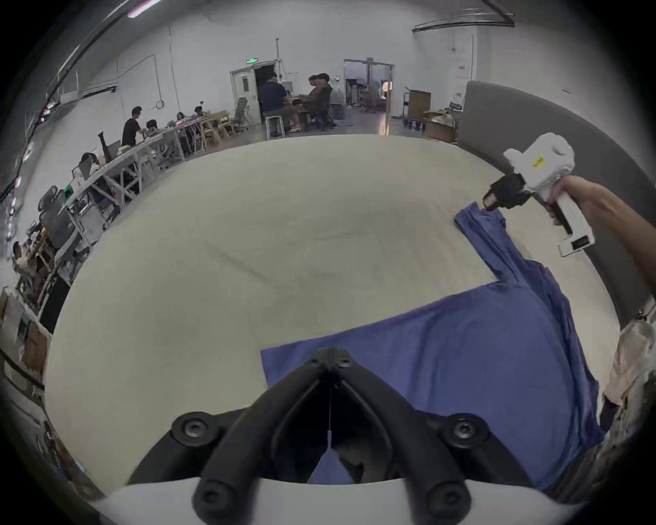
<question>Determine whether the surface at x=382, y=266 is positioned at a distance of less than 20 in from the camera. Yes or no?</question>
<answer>Yes</answer>
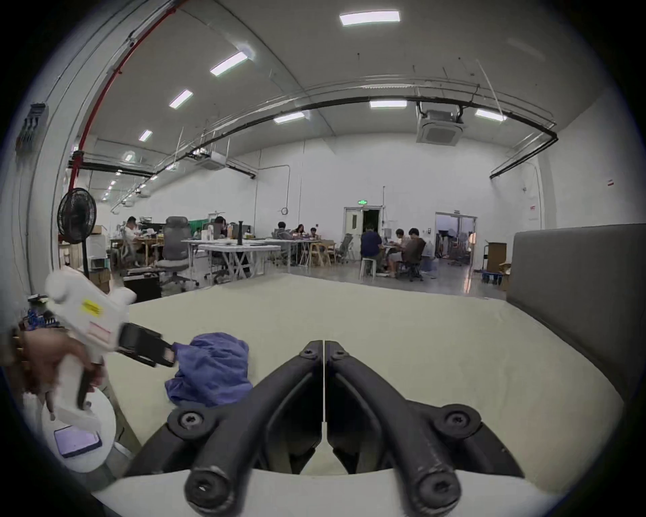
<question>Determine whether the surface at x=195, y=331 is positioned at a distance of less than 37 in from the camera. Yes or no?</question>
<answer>Yes</answer>
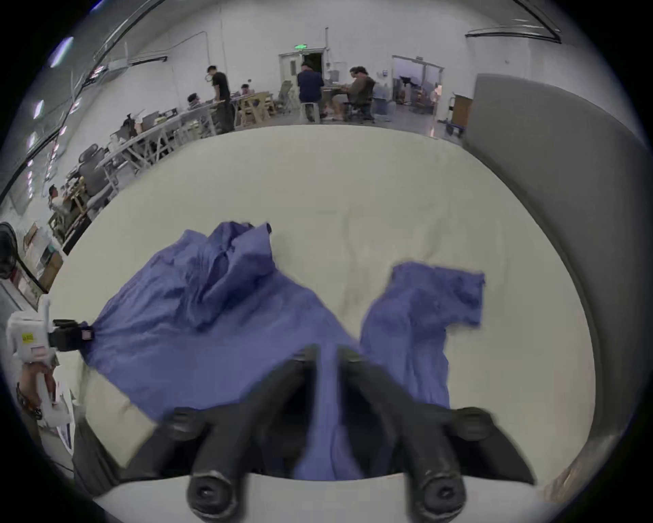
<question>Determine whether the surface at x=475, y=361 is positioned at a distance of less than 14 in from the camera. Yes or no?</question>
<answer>Yes</answer>
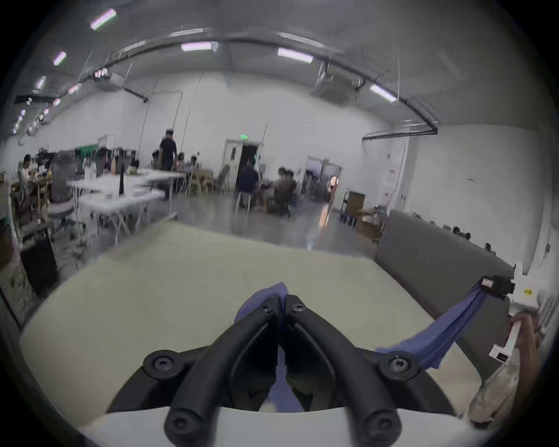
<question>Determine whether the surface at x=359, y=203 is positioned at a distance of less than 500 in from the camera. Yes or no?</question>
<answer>Yes</answer>
